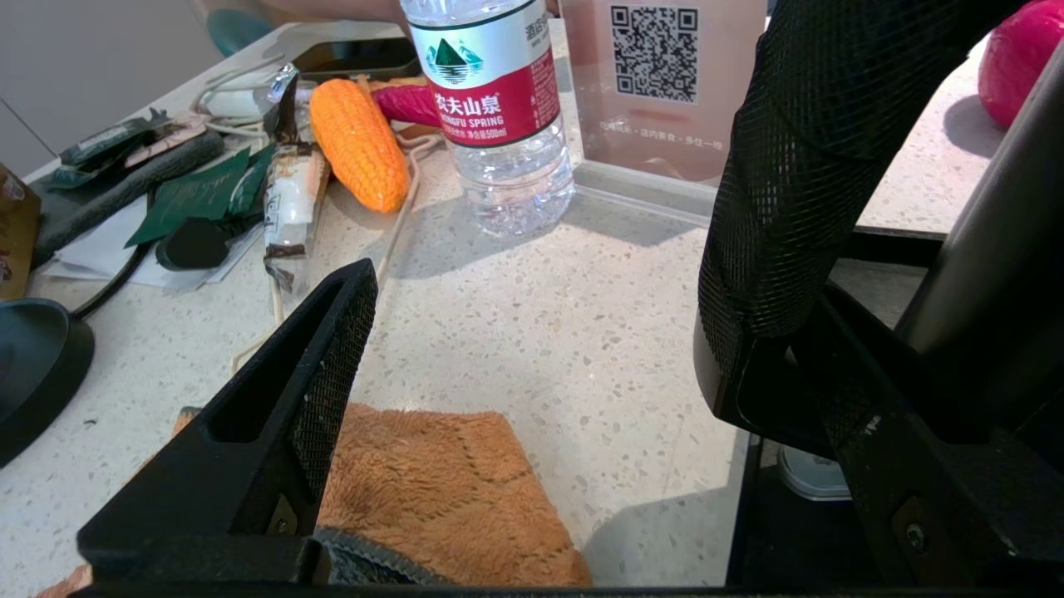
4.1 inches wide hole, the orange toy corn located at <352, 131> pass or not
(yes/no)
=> yes
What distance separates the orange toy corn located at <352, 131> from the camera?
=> 13.6 inches
